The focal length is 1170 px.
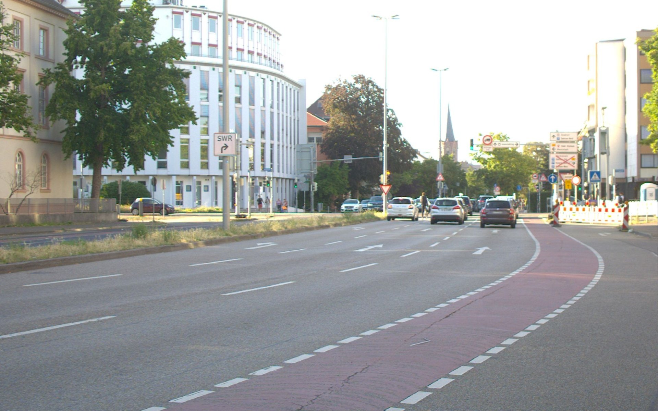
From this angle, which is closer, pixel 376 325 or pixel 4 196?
pixel 376 325

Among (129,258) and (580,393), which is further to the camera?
(129,258)

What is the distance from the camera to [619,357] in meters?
11.2

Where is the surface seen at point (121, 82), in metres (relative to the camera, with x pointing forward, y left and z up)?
(70.63, 12.36, 7.10)

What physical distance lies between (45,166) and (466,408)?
62.7 meters

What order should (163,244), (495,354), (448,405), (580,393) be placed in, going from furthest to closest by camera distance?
(163,244)
(495,354)
(580,393)
(448,405)

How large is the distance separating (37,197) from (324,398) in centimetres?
6108

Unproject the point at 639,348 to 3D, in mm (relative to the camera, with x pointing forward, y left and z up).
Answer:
(11922, -3177, -1482)

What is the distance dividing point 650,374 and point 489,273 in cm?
1289

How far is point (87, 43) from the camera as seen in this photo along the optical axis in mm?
66738

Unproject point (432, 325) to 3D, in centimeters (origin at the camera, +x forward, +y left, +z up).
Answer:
(1348, -121, -142)

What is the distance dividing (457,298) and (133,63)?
181ft

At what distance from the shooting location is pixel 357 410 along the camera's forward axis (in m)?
8.22

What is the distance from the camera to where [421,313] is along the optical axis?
14.9 meters

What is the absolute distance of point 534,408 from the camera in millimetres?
8501

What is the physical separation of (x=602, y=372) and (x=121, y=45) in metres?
58.9

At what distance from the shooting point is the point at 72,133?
72.8 m

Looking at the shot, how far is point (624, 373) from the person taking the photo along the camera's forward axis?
33.4 feet

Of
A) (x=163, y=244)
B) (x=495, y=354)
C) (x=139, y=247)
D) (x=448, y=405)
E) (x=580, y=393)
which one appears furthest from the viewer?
(x=163, y=244)

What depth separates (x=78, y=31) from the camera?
6607 centimetres

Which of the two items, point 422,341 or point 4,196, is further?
point 4,196

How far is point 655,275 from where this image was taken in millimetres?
23463

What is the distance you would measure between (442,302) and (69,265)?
890 centimetres
